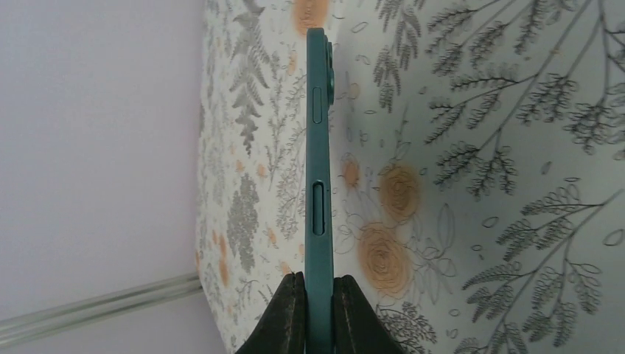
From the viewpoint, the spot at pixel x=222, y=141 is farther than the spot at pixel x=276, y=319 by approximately 336 mm.
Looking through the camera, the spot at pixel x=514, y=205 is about 118 mm away.
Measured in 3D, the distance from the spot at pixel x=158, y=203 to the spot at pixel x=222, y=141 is 206 mm.
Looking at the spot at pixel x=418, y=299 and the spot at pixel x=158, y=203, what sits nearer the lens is the spot at pixel x=418, y=299.
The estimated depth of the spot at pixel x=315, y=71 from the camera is 121 mm.
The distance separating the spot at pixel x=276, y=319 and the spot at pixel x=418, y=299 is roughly 119 mm.
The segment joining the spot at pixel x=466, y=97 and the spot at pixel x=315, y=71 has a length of 63 mm.
